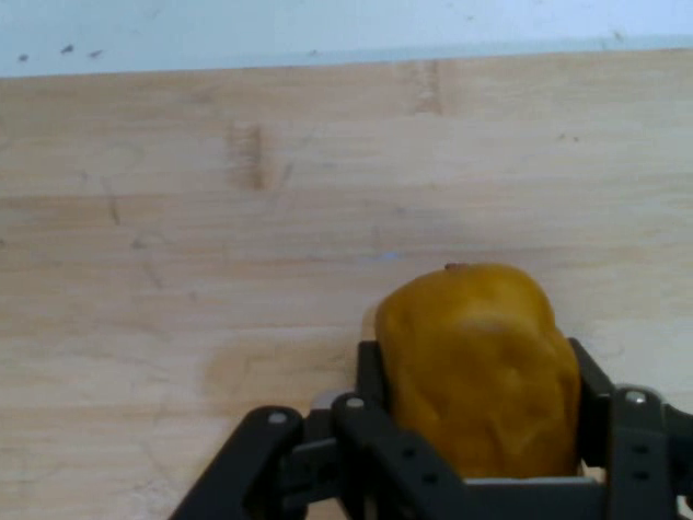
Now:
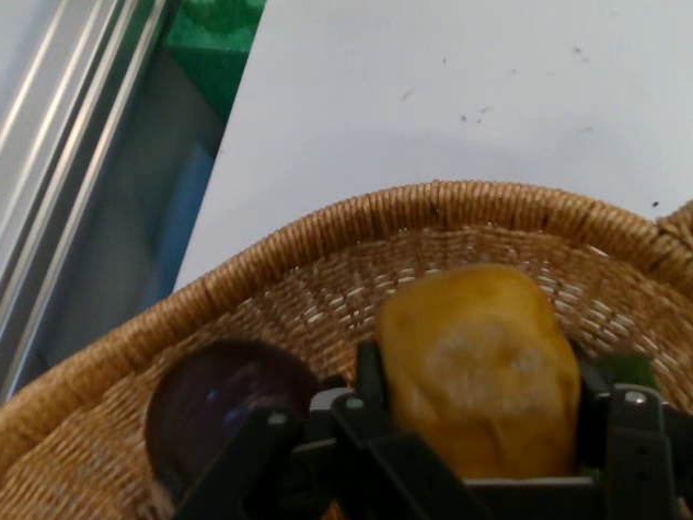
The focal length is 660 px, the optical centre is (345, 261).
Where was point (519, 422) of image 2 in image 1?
moved
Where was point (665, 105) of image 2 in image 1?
out of view
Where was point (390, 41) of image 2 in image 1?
out of view
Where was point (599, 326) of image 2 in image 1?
out of view
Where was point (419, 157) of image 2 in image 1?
out of view
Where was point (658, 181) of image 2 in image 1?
out of view
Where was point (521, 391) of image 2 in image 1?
moved
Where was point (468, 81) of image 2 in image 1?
out of view
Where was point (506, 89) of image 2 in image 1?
out of view
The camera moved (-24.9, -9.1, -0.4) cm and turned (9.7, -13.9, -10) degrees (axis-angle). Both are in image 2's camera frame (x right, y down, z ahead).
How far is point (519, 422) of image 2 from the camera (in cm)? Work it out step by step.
Match in image 1: it moved, so can't triangulate
Depth by eye: about 14.3 cm
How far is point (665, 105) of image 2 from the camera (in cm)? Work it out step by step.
Match in image 1: out of view, so can't triangulate
Depth by eye: about 35.0 cm
